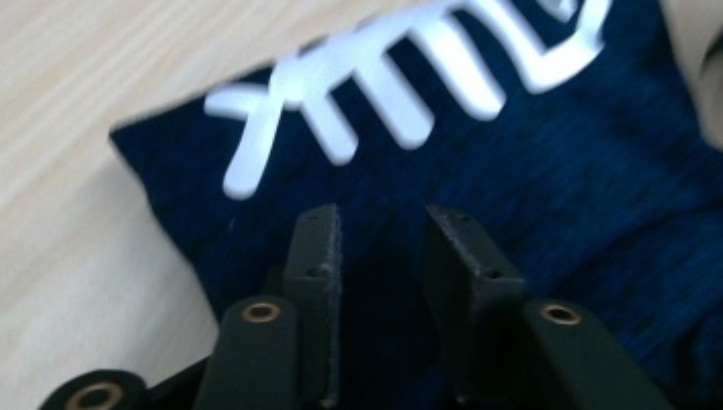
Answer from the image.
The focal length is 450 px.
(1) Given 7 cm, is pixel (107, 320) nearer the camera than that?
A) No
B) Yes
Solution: A
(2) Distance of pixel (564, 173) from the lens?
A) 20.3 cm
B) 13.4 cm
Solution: B
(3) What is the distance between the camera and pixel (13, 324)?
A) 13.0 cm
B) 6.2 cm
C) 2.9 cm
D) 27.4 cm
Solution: A
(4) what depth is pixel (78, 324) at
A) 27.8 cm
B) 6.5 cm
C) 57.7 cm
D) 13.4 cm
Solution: D
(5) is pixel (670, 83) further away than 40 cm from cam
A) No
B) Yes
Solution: A
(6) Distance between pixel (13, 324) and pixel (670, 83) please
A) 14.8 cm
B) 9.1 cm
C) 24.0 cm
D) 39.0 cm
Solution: C
